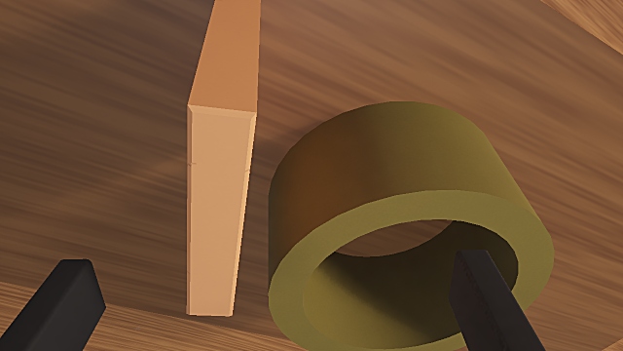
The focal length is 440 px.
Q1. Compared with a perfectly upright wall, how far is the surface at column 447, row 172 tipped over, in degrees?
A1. approx. 0°

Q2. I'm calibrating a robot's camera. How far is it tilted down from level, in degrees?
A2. approx. 49°

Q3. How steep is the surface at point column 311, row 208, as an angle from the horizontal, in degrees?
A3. approx. 90°

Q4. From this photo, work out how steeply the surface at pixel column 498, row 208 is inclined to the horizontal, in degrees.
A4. approx. 0°

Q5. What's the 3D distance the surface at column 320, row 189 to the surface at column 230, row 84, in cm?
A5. approx. 6.9 centimetres

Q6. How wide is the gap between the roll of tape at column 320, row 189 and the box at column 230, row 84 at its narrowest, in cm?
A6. approx. 1.8 centimetres

